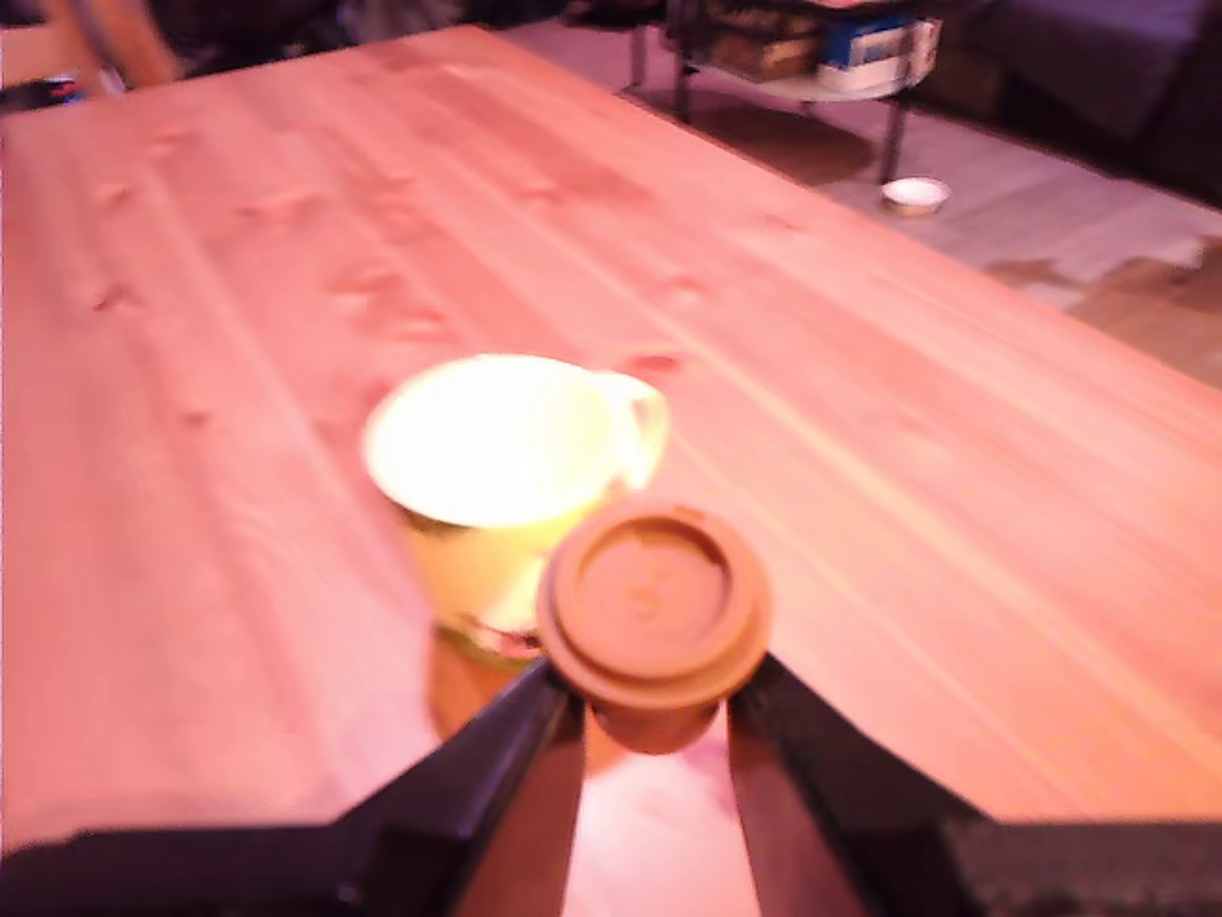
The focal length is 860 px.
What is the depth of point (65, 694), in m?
0.298
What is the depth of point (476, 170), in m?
0.630
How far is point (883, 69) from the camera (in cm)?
204.1
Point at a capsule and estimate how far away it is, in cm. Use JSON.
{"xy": [657, 614], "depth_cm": 9.8}
